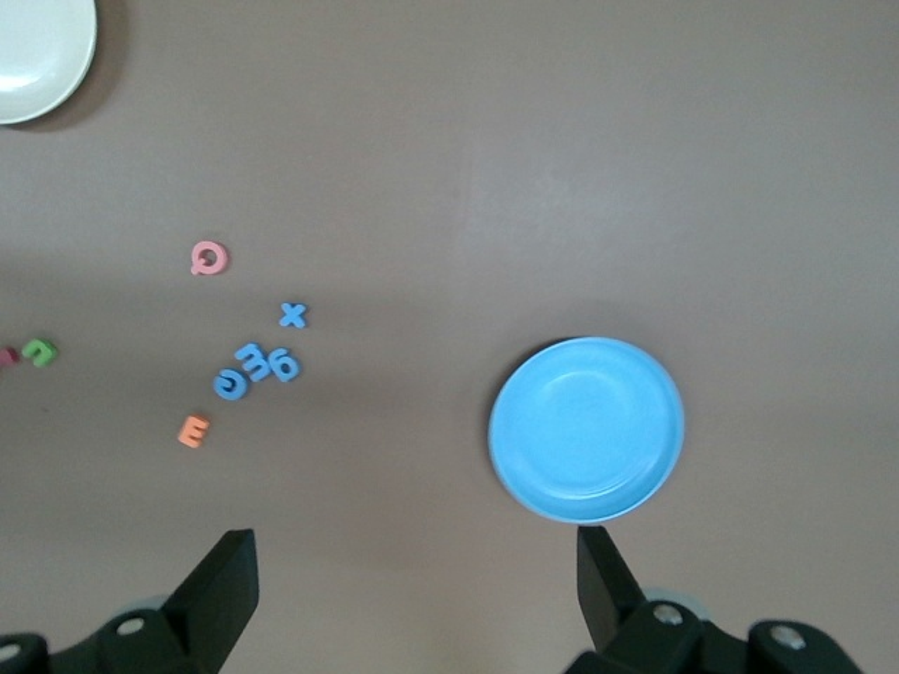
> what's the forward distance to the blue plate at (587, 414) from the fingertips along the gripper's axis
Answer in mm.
405 mm.
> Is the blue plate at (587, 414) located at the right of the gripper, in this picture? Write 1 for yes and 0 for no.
1
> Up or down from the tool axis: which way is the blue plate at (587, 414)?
Down.
